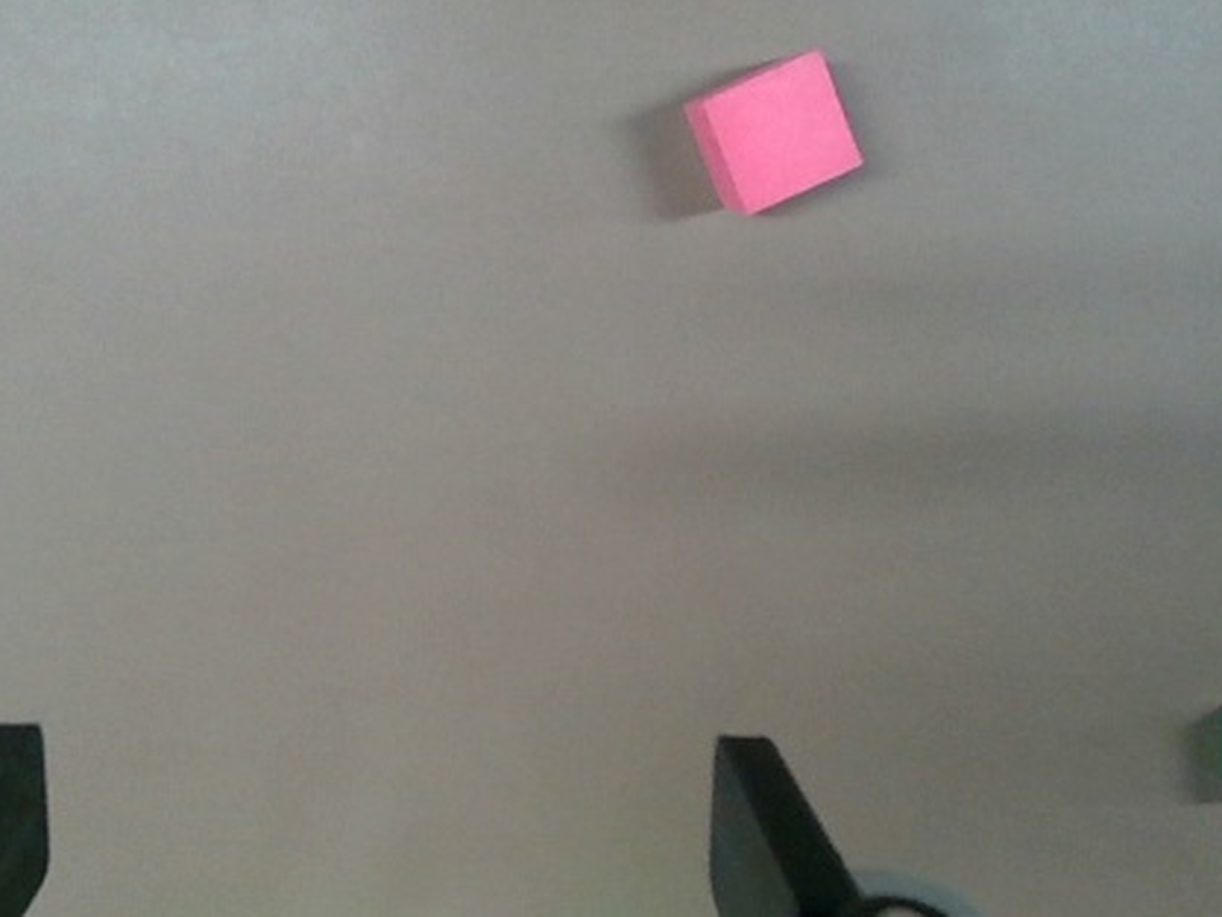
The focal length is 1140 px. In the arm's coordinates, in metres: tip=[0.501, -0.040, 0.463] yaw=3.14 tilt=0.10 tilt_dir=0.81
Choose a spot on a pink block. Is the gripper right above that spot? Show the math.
Pink block: pixel (772, 130)
Where the gripper would land: (490, 346)
Error right in the image ≈ 0.138 m
Error up in the image ≈ 0.110 m
Image right, in the arm's axes = (cos(yaw), sin(yaw)) = (cos(3.14), sin(3.14)) = (-1.000, 0.002)
Image up, in the arm's axes = (-sin(yaw), cos(yaw)) = (-0.002, -1.000)
Move = error right · image right + error up · image up = 0.138 · (-1.000, 0.002) + 0.110 · (-0.002, -1.000) = (-0.138, -0.110) m
Goal = tip + move = (0.501, -0.040) + (-0.138, -0.110) = (0.363, -0.150) m
Length of the move = √((-0.138)² + (-0.110)²) = 0.176 m
Lined up (within 0.02 m)? 0.176 ≥ 0.02, so no
